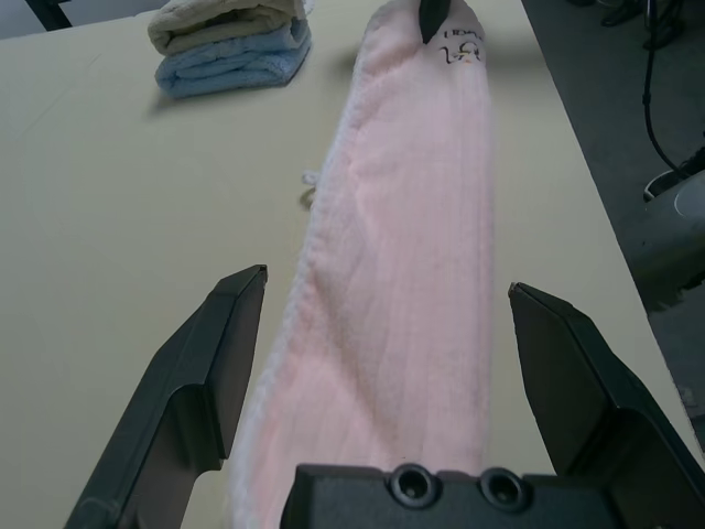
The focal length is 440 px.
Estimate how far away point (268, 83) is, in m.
0.429
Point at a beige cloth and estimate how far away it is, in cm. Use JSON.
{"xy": [184, 24], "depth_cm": 38.4}
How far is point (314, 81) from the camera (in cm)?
41.6
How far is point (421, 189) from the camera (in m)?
0.282
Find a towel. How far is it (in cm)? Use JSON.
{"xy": [266, 60], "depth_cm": 41.4}
